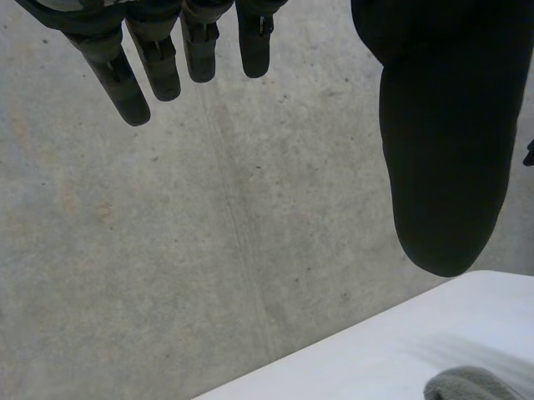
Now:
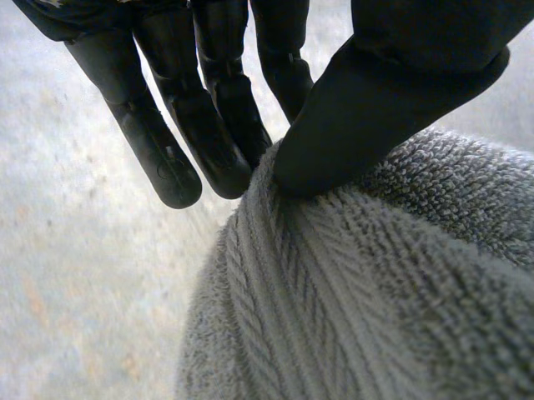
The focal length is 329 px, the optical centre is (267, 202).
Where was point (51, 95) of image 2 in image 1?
out of view
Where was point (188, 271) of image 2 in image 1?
[183, 143]
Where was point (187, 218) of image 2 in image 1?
[195, 89]
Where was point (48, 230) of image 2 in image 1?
[43, 49]
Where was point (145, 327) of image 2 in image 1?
[128, 183]
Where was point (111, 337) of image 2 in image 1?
[92, 182]
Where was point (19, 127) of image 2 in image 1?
out of view
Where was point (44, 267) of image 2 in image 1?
[33, 88]
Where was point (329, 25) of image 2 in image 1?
out of view
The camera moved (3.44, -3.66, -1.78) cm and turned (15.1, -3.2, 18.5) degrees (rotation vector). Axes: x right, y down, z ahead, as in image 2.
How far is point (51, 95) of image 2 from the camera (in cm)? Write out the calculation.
Same point in image 1: out of view, so can't triangulate
Estimated depth ≈ 79.8 cm
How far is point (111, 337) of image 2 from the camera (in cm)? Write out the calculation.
Same point in image 1: (92, 182)
Lens distortion: small
Without the rotation = (92, 182) rotated by (-15.1, 3.2, -18.5) degrees = (125, 323)
Parallax in x = 125 - 111 = 14 px
Pixels from centre = 125 - 267 = -142 px
Depth = (focal length · move right - pixels from centre · move ahead) / parallax = (329 · 3.44 - (-142) · (-1.78)) / 14 = (1131.76 - 252.76) / 14 = 879 / 14 = 62.8 cm
